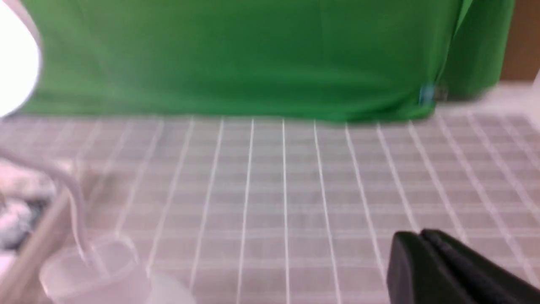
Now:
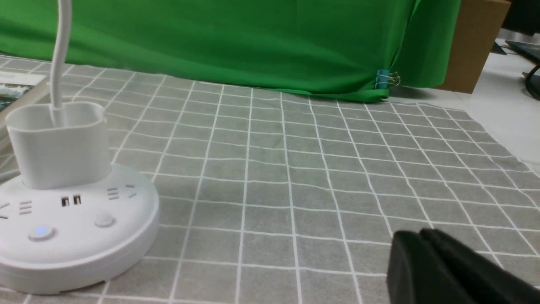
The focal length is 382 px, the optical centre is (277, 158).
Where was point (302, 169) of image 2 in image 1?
[345, 238]
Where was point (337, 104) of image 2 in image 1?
[378, 129]
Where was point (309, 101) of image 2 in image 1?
[346, 131]
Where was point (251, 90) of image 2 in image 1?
[282, 124]
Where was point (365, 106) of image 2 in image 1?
[409, 128]
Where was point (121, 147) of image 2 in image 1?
[157, 235]
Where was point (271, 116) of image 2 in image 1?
[307, 161]
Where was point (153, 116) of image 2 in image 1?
[186, 182]
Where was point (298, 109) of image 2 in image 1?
[335, 147]
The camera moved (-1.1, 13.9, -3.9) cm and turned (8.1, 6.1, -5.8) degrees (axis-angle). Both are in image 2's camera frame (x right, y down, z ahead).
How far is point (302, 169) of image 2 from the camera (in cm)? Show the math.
Same point in image 1: (345, 238)
Lens distortion: small
With the camera's turn undone = (345, 238) rotated by (-8.1, -6.1, 5.8) degrees = (294, 300)
Parallax in y = 300 - 169 = 131 px
Pixels from centre = 300 - 158 = 142 px
Depth = (focal length * move down - pixels from centre * move ahead) / parallax = (382 * 13.9 - 142 * (-3.9)) / 131 = (5309.8 - (-553.8)) / 131 = 5863.6 / 131 = 44.8 cm
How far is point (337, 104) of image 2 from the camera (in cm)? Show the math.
Same point in image 1: (378, 129)
Lens distortion: small
With the camera's turn undone = (378, 129) rotated by (-8.1, -6.1, 5.8) degrees = (335, 191)
Parallax in y = 191 - 104 = 87 px
Pixels from centre = 191 - 158 = 33 px
Depth = (focal length * move down - pixels from centre * move ahead) / parallax = (382 * 13.9 - 33 * (-3.9)) / 87 = (5309.8 - (-128.7)) / 87 = 5438.5 / 87 = 62.5 cm
